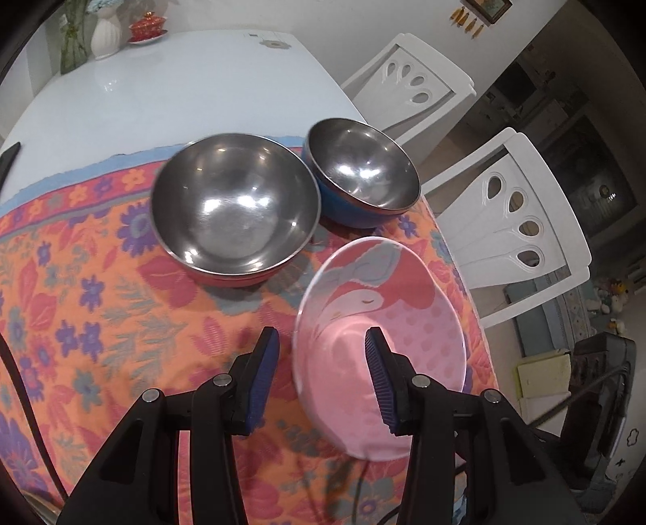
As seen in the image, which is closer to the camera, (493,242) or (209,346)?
(209,346)

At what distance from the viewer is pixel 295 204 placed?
178 mm

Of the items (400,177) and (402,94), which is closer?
(400,177)

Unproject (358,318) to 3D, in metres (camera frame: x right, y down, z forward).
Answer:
(0.033, 0.042, 0.208)

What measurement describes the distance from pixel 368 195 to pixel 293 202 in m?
0.104

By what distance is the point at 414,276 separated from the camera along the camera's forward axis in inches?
7.05

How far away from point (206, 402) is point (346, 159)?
0.808ft

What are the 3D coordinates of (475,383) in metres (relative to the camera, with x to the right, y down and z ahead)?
(0.184, 0.135, 0.230)

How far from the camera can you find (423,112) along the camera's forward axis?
0.492m

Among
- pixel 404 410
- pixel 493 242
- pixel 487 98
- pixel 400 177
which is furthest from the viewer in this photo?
pixel 487 98

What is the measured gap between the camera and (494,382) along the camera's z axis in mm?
241

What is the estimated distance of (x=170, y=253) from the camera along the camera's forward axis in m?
0.122

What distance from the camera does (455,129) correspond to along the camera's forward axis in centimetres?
265.1

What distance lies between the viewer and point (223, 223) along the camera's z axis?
0.632 ft

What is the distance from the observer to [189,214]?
16.8 cm

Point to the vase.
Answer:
(105, 30)

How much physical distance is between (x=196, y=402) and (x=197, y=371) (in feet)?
0.363

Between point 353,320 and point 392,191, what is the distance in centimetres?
13.6
